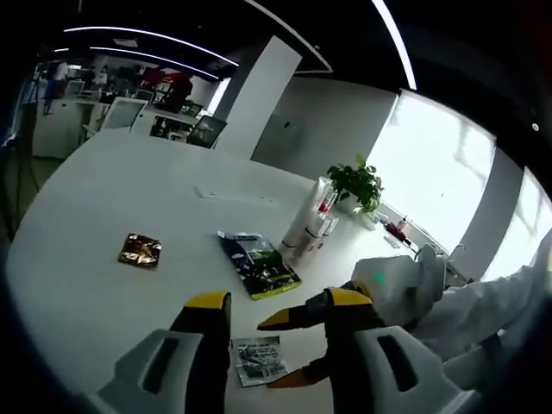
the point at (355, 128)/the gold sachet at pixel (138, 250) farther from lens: point at (355, 128)
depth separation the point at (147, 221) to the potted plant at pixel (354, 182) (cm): 73.2
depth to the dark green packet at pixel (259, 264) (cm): 32.2
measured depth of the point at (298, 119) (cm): 323.4
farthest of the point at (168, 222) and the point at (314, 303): point at (168, 222)
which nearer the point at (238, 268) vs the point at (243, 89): point at (238, 268)
